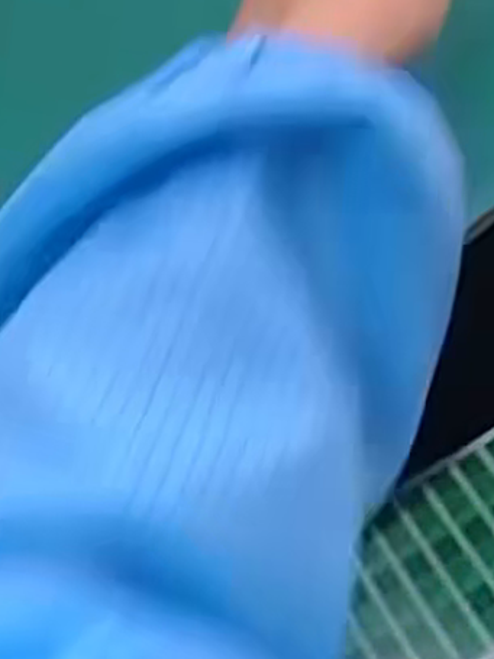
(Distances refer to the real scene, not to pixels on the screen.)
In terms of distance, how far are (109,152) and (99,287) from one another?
0.037 metres

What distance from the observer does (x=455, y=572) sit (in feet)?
1.779

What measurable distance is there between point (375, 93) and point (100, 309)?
96 millimetres

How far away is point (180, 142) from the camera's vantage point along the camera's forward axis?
28.9 centimetres

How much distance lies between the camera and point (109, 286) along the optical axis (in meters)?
0.292

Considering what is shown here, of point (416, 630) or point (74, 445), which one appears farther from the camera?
point (416, 630)

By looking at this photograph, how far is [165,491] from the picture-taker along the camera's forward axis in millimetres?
261

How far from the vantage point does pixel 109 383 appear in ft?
0.910

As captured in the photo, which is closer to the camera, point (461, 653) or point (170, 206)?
point (170, 206)

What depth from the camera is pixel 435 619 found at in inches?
20.91

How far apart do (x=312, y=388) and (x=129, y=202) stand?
0.235ft

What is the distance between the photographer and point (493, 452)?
0.570m

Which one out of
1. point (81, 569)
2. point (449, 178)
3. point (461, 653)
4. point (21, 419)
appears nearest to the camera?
point (81, 569)

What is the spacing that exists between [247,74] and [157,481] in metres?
0.114

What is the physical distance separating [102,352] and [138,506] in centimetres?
4.5

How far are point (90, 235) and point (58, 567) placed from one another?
9.5cm

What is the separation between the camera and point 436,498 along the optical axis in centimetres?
55.9

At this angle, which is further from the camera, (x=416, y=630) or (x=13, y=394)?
(x=416, y=630)

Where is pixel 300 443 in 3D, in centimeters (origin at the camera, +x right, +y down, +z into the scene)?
(1.4, 3.0, 28.3)

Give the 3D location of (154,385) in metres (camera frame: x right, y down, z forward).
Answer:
(-0.024, 0.014, 0.277)

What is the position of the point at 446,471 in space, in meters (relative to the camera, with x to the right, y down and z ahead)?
(0.104, 0.073, 0.564)

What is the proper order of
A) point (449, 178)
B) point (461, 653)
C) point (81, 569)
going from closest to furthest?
point (81, 569)
point (449, 178)
point (461, 653)

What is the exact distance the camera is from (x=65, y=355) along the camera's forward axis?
28.5 cm
